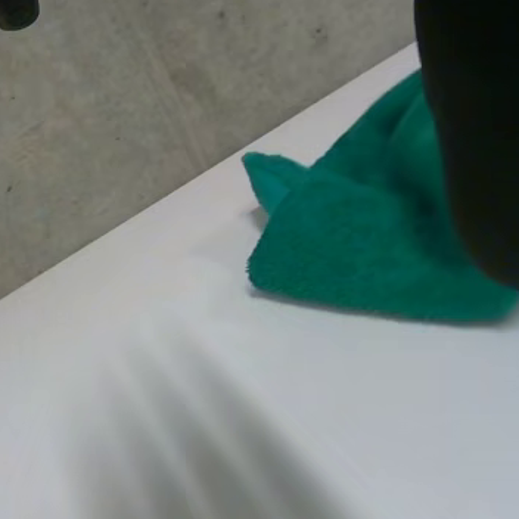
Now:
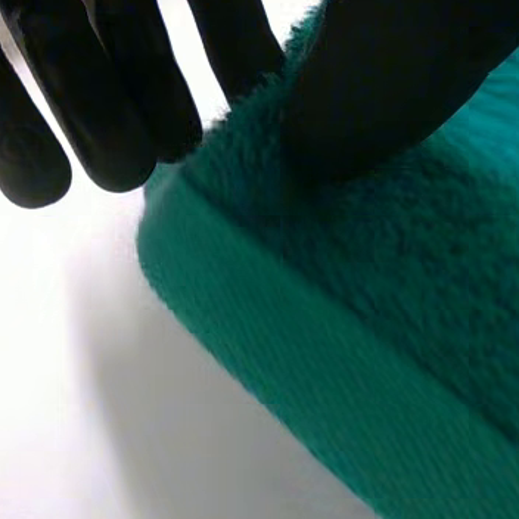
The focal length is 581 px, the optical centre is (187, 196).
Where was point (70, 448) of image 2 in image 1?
out of view
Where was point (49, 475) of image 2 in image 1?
out of view
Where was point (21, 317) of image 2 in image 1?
out of view
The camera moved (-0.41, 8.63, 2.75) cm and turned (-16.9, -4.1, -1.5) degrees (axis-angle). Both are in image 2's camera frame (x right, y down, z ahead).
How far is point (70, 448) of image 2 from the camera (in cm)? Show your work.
Match in image 1: out of view, so can't triangulate
Depth: about 17.8 cm
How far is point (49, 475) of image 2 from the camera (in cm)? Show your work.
Match in image 1: out of view, so can't triangulate
Depth: about 17.4 cm
